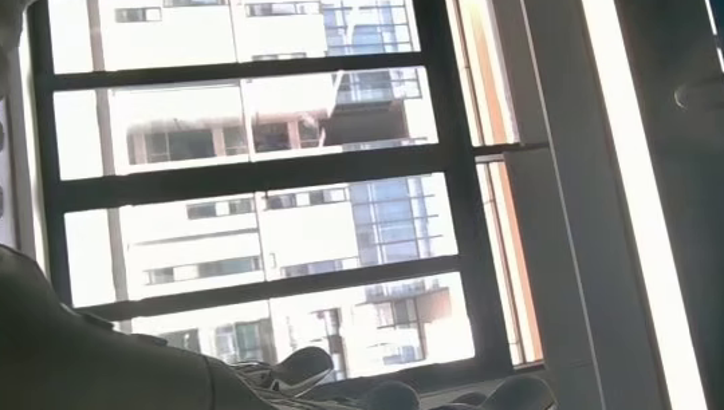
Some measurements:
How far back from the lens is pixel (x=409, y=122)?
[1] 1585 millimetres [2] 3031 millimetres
[2] 3031 millimetres
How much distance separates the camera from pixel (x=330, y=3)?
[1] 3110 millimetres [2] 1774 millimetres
[1] 3110 millimetres
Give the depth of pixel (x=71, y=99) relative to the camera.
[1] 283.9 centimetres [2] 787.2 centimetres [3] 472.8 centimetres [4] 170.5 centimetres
[1] 283.9 centimetres
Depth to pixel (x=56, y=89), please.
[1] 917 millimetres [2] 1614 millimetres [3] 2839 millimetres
[3] 2839 millimetres
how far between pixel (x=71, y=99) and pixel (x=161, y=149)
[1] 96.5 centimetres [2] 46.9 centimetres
[2] 46.9 centimetres
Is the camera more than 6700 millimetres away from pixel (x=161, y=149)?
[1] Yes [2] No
[2] No
